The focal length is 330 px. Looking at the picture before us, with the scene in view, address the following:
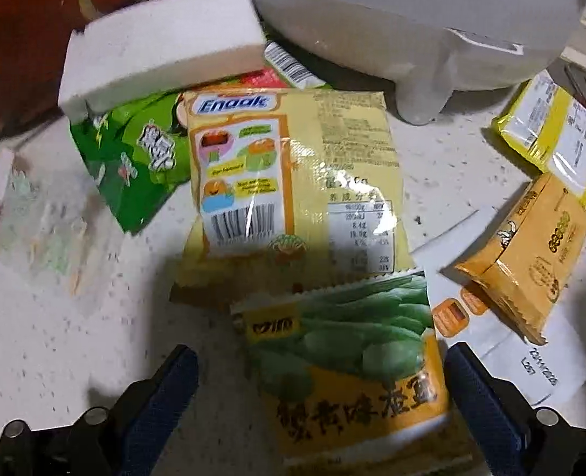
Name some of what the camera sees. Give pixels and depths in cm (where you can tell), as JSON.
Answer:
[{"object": "clear wrapper", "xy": [36, 223]}, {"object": "green packet", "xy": [128, 159], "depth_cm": 13.5}, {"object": "yellow Enaak packet", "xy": [295, 180], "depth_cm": 12.0}, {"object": "white sponge block", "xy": [165, 46], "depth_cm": 12.4}, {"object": "orange packet", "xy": [521, 256], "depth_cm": 11.2}, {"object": "white counter", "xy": [25, 369]}]

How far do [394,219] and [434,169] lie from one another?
5.2 cm

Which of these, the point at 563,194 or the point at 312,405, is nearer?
the point at 312,405

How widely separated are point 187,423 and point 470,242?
13.8 centimetres

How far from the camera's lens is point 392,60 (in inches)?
5.36

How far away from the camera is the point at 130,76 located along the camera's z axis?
120mm

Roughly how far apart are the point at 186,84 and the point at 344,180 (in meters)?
0.089

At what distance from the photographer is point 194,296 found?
4.74 inches

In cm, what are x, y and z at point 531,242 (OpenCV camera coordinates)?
(10.0, 0.0, 11.4)

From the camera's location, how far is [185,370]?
10.0 centimetres

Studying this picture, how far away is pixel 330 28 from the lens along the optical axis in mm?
136

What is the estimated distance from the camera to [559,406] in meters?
0.096

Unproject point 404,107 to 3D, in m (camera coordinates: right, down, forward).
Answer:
(0.058, -0.070, 0.160)

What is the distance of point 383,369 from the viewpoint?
9.5 cm

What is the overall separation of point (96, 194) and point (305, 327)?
0.405 feet

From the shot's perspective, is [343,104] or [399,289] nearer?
[399,289]

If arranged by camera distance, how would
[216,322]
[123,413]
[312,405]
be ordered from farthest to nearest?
[216,322] > [312,405] > [123,413]

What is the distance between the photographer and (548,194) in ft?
0.417
